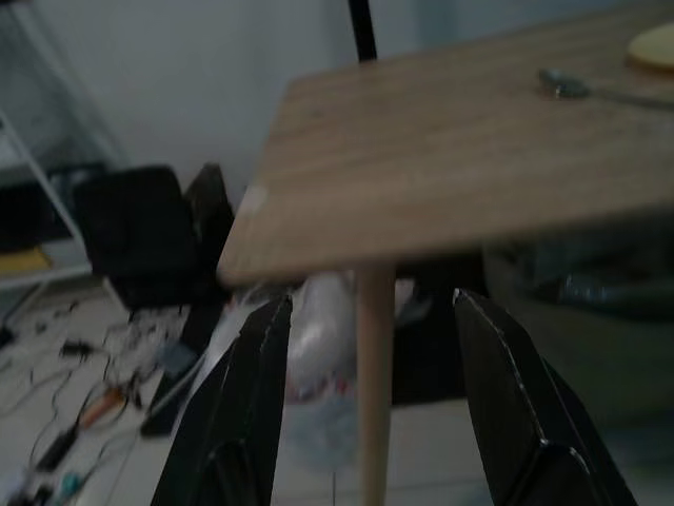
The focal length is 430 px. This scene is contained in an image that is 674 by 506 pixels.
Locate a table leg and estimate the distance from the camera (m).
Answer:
(374, 381), 0.542 m

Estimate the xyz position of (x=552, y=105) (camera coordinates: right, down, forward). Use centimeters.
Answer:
(22.9, -15.7, 46.2)

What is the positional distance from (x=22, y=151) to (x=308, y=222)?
1.20 meters

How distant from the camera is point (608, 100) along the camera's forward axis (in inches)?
17.33

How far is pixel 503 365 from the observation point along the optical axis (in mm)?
80

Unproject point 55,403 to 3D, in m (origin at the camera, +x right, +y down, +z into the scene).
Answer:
(-0.778, 0.415, 1.159)

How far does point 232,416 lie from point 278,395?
0.02 meters

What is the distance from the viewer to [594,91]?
0.47 metres

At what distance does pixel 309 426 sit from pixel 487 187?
2.324ft

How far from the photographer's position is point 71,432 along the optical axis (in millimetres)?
1057

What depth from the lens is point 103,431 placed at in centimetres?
105.1

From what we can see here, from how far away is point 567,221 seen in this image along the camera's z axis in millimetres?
297

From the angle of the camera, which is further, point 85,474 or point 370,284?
point 85,474

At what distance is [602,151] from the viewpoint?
359mm

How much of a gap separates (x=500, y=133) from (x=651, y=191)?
16.5cm

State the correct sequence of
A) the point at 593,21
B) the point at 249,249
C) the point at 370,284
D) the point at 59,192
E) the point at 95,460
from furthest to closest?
the point at 59,192 → the point at 95,460 → the point at 593,21 → the point at 370,284 → the point at 249,249

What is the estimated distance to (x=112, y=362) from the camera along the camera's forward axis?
1245mm

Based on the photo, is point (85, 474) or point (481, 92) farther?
point (85, 474)
